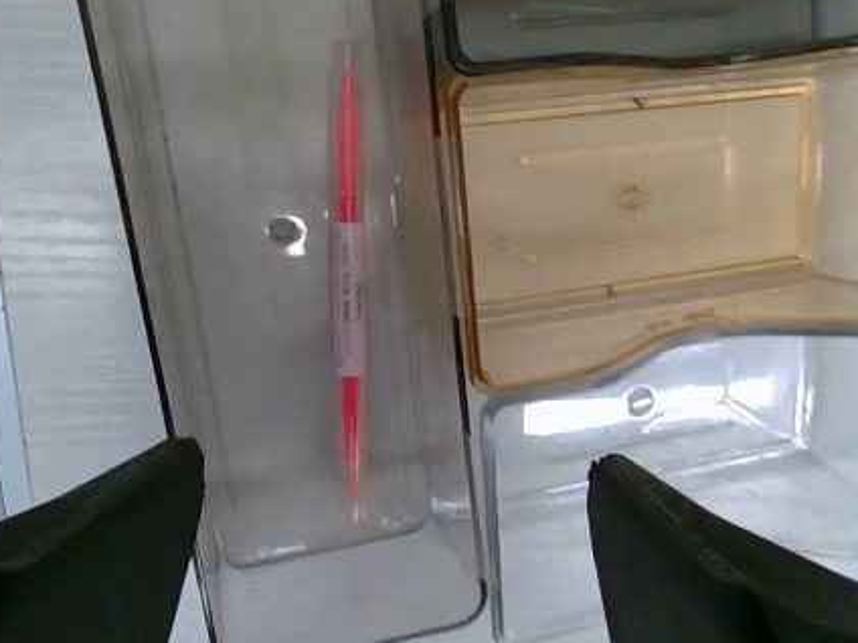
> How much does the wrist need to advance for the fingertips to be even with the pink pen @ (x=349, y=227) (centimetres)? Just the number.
11.5
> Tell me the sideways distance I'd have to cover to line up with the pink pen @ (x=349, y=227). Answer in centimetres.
1.8 to the left
